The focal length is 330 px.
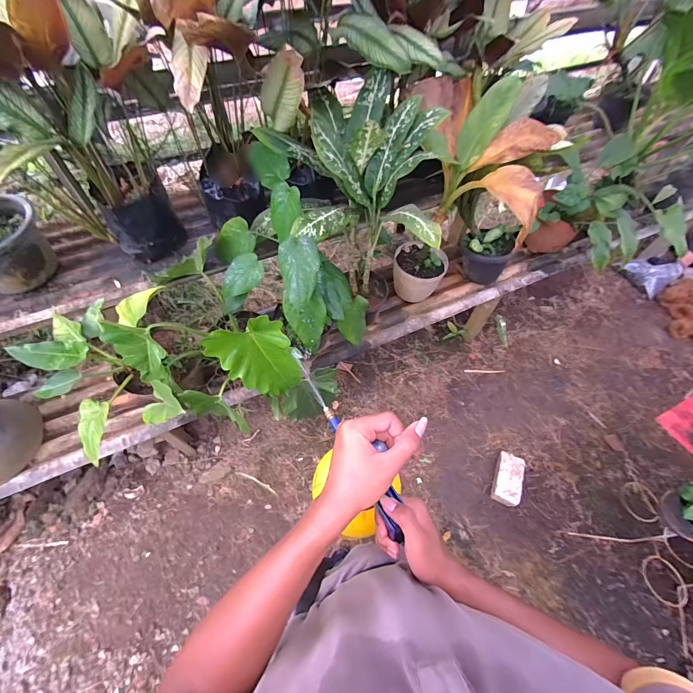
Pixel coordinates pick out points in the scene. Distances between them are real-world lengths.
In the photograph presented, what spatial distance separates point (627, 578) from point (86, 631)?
78.16 inches

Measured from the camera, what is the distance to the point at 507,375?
1790 millimetres

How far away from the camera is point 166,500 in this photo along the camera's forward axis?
1.397m

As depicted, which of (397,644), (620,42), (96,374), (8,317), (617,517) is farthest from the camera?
(620,42)

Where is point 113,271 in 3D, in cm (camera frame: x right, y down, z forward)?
(-82.3, -26.4, 117.6)

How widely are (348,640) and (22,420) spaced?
140.3cm

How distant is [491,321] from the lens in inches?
76.17

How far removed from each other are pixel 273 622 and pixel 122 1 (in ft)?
3.612

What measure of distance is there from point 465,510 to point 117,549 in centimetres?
141.2

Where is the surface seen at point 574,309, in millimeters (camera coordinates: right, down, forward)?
(1454, -239, 2121)

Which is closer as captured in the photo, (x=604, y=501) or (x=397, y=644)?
(x=397, y=644)

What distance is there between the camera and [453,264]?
172.9 centimetres

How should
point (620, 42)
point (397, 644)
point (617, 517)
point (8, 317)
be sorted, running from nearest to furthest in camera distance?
1. point (397, 644)
2. point (8, 317)
3. point (617, 517)
4. point (620, 42)

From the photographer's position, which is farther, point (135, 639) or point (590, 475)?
point (590, 475)

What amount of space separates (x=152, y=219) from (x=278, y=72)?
60.4cm

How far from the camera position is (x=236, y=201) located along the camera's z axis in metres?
1.132

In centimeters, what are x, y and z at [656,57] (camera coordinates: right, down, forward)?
(137.9, -128.7, 148.1)

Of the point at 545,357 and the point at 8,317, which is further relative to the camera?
the point at 545,357

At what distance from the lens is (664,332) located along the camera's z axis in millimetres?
2026

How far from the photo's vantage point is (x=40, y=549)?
129.2 centimetres

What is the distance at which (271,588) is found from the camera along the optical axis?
30.0cm

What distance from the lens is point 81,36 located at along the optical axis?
2.486ft

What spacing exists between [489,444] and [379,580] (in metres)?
1.370
